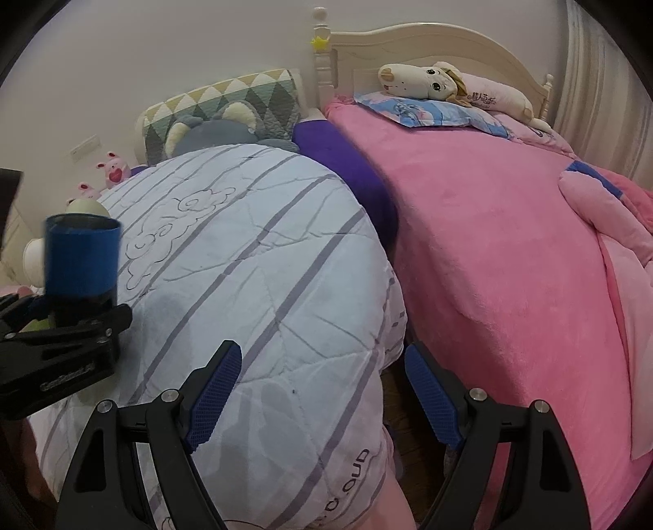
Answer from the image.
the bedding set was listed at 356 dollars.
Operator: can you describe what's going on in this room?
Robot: it's a bedroom with two beds side by side, one heaped with a white quilt with grey stripes and the other covered in pink bedding. pillows and plush toys sit up by the headboards, and a pale curtain hangs on the right. black gripper arms with blue pads poke in from the bottom and left.
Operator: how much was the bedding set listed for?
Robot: 356 dollars
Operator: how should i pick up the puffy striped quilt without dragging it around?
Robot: gather it up in a big bundle with both arms or grippers and lift it clear before moving it.
Operator: At what distance from the camera does the pink blanket at x=510, y=245 appear? Roughly is fine. Answer in a sentence.
Robot: The camera's distance to the pink blanket at x=510, y=245 comes out to 15 inches.
Operator: Give the 3D distance separating the pink blanket at x=510, y=245 and point x=440, y=224. Roughly is fine. Answer in a sentence.
Robot: In the real scene, the pink blanket at x=510, y=245 and point x=440, y=224 are separated by 6 inches, point to point.
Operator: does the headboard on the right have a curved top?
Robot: yes, its top edge rises in a gentle arch.
Operator: Give an estimate of the distance between point x=290, y=201 and the point at x=441, y=82. Roughly is fine. Answer in a sentence.
Robot: Measured in 3D, the distance from point x=290, y=201 to the point at x=441, y=82 is 42 inches.
